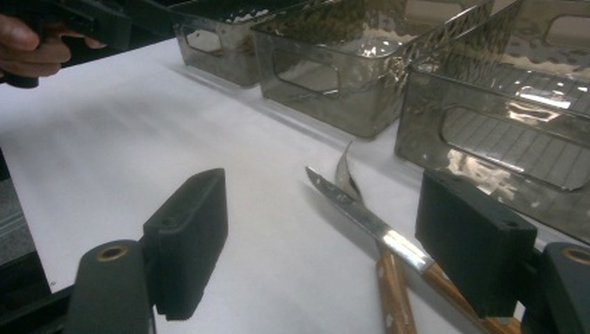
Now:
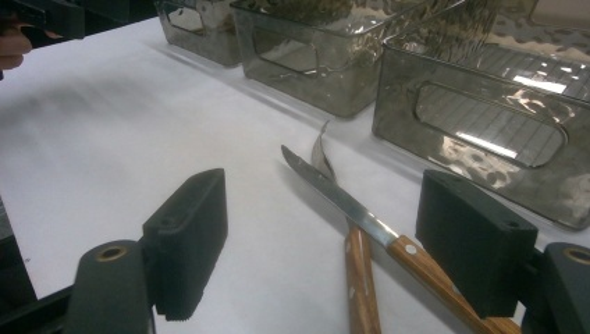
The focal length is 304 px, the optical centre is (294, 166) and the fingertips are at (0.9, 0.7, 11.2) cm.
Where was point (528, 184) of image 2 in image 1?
[560, 207]
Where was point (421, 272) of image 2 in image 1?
[456, 296]
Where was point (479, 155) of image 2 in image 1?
[506, 176]
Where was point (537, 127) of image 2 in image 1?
[563, 147]
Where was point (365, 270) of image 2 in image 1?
[401, 297]
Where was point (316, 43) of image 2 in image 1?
[338, 65]
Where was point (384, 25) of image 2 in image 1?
[405, 48]
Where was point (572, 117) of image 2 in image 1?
out of view
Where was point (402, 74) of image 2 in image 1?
[426, 95]
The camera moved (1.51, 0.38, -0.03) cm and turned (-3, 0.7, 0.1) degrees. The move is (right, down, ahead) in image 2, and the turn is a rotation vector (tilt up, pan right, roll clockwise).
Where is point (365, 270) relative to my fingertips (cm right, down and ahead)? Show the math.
Match in image 1: (401, 297)
Lens distortion: small
Without the rotation = (401, 297) rotated by (3, -0.7, -0.1) degrees = (395, 278)
Disparity in x = 395 - 365 = 30 px
Pixels from centre = 395 - 294 = 101 px
Depth = (focal length * move right - pixels from centre * move ahead) / disparity = (304 * 1.51 - 101 * (-0.03)) / 30 = (459.04 - (-3.03)) / 30 = 462.07 / 30 = 15.4 cm
Right of the camera = (x - centre x) * depth / focal length = (365 - 294) * 15.4 / 304 = 3.6 cm
Down from the camera = (y - centre y) * depth / focal length = (270 - 166) * 15.4 / 304 = 5.3 cm
From the fingertips = (right, down, depth) - fingertips = (3.6, 5.3, 15.4) - (0.9, 0.7, 11.2) = (2.7, 4.6, 4.2) cm
Between the fingers? no
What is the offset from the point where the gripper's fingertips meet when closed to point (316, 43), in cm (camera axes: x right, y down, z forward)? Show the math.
Match in image 1: (338, 65)
Lens distortion: small
Without the rotation = (338, 65) rotated by (3, -0.7, -0.1) degrees = (335, 47)
Disparity in x = 335 - 316 = 19 px
Pixels from centre = 335 - 294 = 41 px
Depth = (focal length * move right - pixels from centre * move ahead) / disparity = (304 * 1.51 - 41 * (-0.03)) / 19 = (459.04 - (-1.23)) / 19 = 460.27 / 19 = 24.2 cm
Right of the camera = (x - centre x) * depth / focal length = (316 - 294) * 24.2 / 304 = 1.8 cm
Down from the camera = (y - centre y) * depth / focal length = (43 - 166) * 24.2 / 304 = -9.8 cm
From the fingertips = (right, down, depth) - fingertips = (1.8, -9.8, 24.2) - (0.9, 0.7, 11.2) = (0.9, -10.5, 13.0) cm
Between the fingers? no
